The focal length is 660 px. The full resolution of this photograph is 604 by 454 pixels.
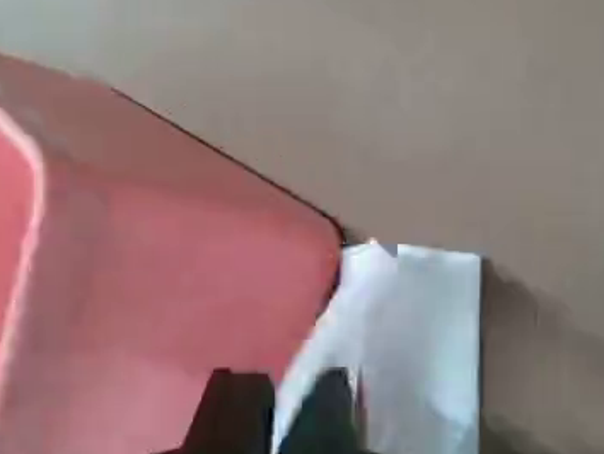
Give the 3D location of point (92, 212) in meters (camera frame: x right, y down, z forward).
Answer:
(-0.048, -0.003, 0.152)

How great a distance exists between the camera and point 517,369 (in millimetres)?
168

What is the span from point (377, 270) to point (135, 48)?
22.4cm

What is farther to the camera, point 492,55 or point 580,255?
point 492,55

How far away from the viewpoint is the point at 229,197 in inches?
7.68

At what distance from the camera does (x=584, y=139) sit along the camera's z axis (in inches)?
6.28

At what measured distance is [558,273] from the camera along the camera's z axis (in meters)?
0.162

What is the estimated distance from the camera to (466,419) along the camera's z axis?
17.4cm

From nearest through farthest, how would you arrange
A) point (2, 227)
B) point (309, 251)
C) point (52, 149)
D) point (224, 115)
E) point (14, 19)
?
1. point (52, 149)
2. point (309, 251)
3. point (224, 115)
4. point (2, 227)
5. point (14, 19)

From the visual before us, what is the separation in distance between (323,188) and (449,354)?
0.253 feet

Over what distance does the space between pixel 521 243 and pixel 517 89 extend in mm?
42

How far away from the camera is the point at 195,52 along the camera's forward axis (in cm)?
30.8

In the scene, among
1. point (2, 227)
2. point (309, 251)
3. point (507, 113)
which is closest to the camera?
point (507, 113)

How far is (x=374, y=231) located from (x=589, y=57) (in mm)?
82

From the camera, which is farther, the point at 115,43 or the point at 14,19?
the point at 14,19

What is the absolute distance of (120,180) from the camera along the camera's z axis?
0.539ft

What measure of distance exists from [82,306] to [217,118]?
14.5 cm

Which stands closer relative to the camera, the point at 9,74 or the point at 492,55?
the point at 492,55

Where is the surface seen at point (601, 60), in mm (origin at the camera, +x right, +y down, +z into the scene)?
(74, -41, 158)

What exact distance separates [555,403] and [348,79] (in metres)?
0.123

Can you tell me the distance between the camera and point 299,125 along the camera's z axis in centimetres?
24.4

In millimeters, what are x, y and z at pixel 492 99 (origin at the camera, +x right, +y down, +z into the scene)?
(53, -36, 181)

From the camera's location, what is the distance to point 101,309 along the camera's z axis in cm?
16.3
